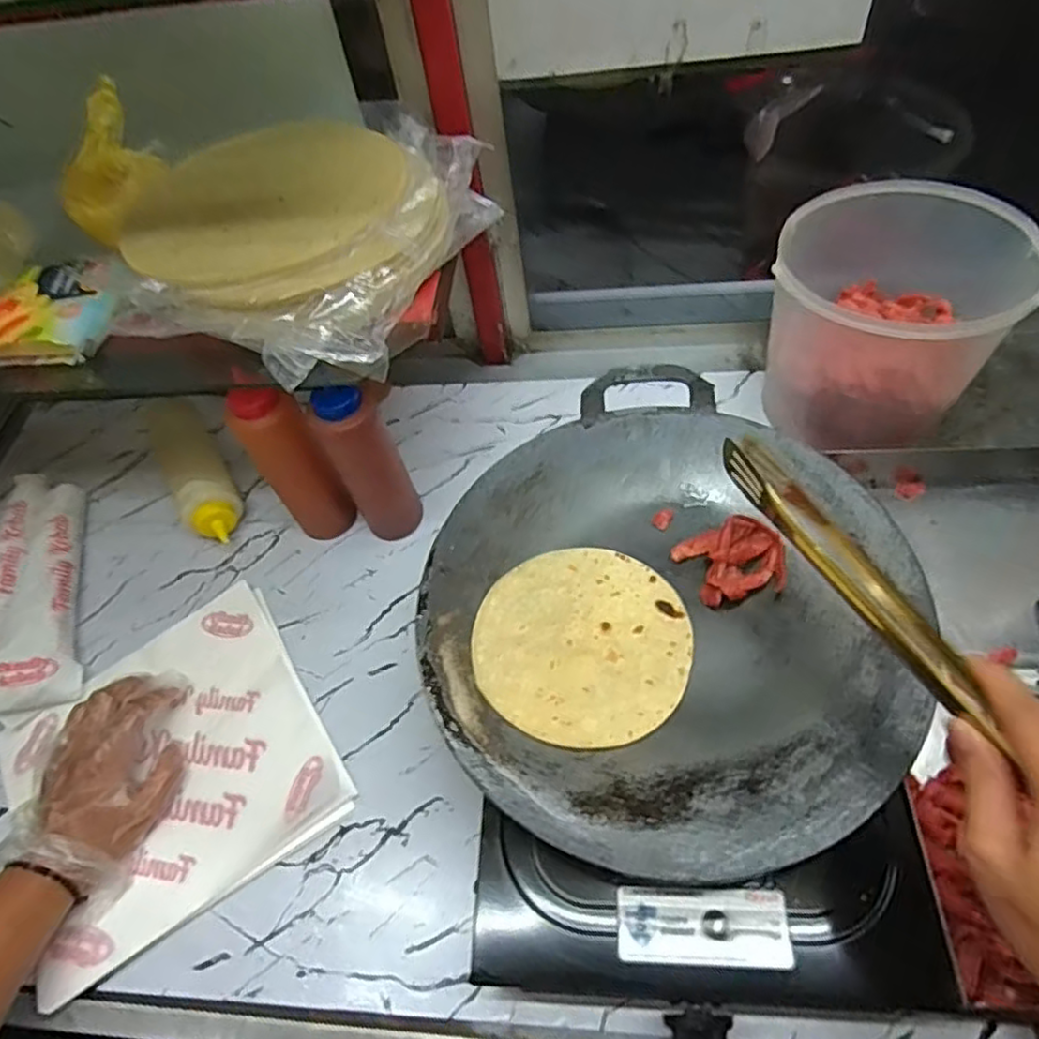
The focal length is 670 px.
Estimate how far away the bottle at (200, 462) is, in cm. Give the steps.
Opposite edges: (164, 399), (225, 543)
Real span ≈ 17.7 cm
Span in pixels = √((225 - 164)² + (543 - 399)²) = 156 px
Depth = focal length · real span / span in pixels = 670 · 17.7 / 156 = 76.0 cm
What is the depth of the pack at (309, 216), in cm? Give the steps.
Opposite edges: (128, 221), (498, 221)
Real span ≈ 28.1 cm
Span in pixels = 498 - 128 = 370 px
Depth = focal length · real span / span in pixels = 670 · 28.1 / 370 = 50.9 cm
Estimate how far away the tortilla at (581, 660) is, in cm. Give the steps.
Opposite edges: (470, 648), (693, 648)
Real span ≈ 15.3 cm
Span in pixels = 693 - 470 = 223 px
Depth = focal length · real span / span in pixels = 670 · 15.3 / 223 = 46.0 cm
